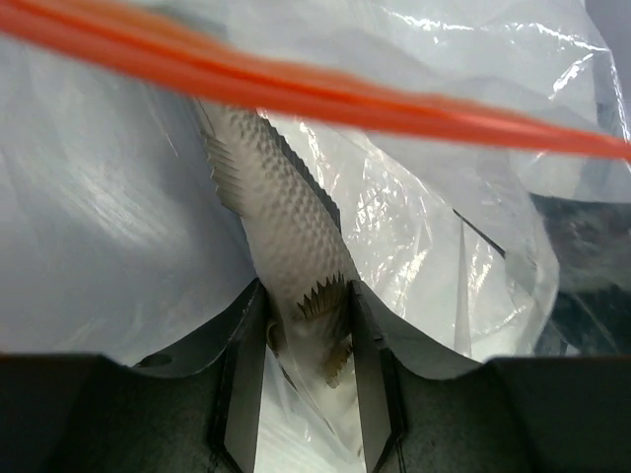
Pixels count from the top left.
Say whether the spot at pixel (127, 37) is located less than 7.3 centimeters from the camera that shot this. no
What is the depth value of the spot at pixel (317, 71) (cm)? It's about 17.2 centimeters away.
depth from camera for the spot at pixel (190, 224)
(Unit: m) Roughly 0.137 meters from the viewpoint.
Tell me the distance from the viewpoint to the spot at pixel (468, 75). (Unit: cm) Somewhere near 26.9 centimeters.
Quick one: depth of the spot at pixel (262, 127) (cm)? Its depth is about 12.5 centimeters.
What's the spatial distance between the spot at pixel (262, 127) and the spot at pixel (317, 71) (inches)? Roughly 2.5 inches in a straight line.
